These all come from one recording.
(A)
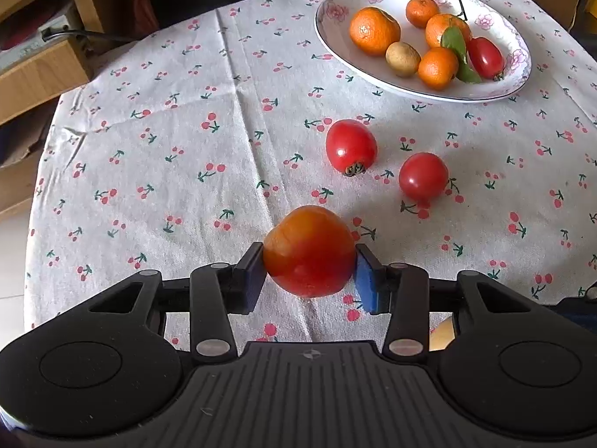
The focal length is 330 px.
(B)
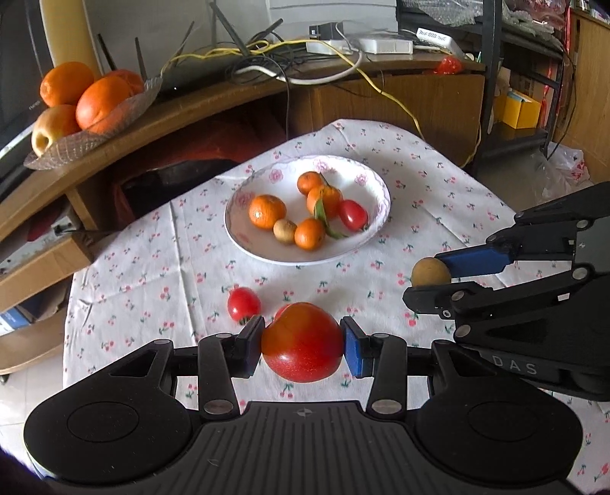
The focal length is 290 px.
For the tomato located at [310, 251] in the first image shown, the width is 0.038 m.
